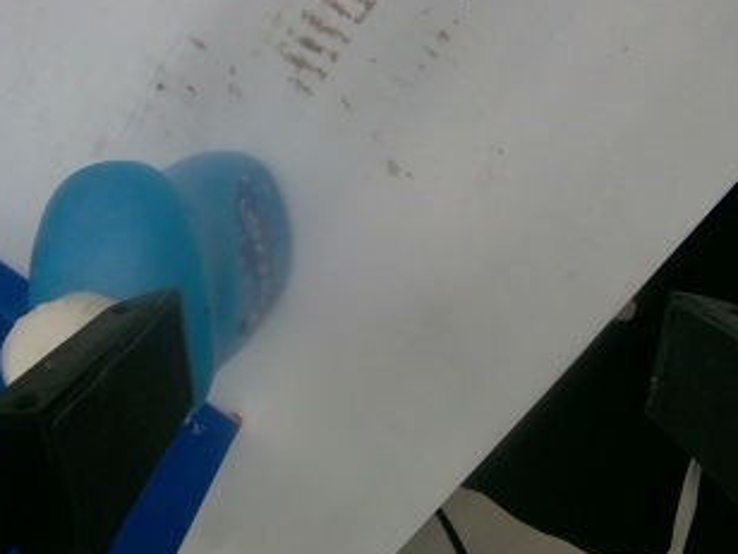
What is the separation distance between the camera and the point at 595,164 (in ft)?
0.975

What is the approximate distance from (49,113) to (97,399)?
288 mm

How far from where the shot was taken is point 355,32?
281 millimetres

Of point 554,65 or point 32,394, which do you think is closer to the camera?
point 32,394

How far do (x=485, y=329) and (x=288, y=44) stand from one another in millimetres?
201

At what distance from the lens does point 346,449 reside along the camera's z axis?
0.343 metres

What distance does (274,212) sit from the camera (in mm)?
305

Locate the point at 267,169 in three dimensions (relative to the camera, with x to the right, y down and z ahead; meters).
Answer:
(-0.058, -0.062, 0.299)

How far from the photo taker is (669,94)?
0.287 metres

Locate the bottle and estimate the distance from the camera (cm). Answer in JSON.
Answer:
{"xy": [166, 248], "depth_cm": 15.1}

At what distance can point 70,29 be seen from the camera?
0.924 ft

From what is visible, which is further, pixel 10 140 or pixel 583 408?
pixel 583 408

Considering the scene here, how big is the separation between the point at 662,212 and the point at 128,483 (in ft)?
1.033

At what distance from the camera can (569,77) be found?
0.286 meters

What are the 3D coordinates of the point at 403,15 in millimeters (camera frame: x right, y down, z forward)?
(19, -141, 279)

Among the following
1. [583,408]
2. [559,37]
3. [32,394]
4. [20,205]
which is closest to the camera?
[32,394]

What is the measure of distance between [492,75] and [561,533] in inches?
16.56

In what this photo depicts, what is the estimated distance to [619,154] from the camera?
11.63 inches
